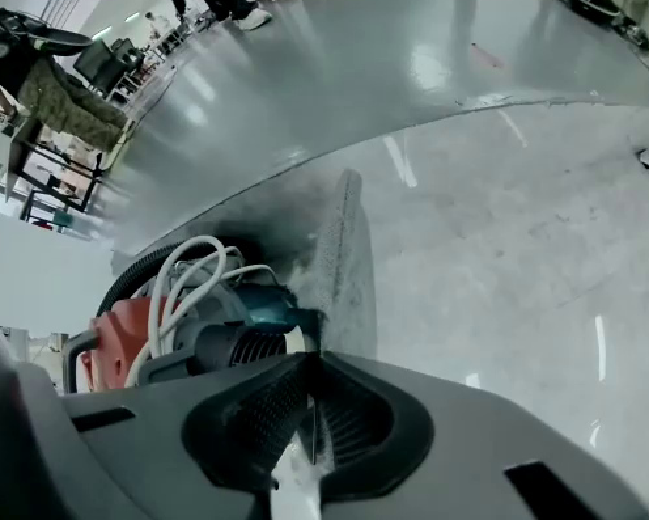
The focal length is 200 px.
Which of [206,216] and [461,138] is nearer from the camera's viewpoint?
[461,138]

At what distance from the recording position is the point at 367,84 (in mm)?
187

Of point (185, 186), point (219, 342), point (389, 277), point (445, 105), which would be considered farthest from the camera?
point (389, 277)

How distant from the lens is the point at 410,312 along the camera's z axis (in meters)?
0.384

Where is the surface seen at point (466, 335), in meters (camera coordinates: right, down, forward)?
(0.310, 0.167, 0.367)

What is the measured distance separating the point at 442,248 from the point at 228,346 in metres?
0.394

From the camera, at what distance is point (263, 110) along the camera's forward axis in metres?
0.209

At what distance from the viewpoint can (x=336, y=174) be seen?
10.56 inches

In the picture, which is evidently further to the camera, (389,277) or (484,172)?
(389,277)

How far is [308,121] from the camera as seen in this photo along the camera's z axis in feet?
0.719

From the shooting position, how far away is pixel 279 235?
1.204 feet

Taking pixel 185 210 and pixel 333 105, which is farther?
pixel 185 210

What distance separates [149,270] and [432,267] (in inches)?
19.93

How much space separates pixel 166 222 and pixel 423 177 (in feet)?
1.499

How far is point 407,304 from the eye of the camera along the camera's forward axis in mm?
384

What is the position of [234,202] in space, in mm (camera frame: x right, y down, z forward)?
(-143, -91, 292)

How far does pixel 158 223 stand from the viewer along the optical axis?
0.319m

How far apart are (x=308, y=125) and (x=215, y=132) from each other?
0.131 metres

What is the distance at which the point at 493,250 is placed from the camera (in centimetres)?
34.8

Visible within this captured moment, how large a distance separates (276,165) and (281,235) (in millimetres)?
139

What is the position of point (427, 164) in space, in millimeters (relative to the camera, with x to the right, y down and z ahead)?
(151, -139, 254)

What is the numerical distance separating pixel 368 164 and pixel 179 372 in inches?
12.15

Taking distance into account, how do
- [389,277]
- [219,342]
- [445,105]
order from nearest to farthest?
[219,342] → [445,105] → [389,277]
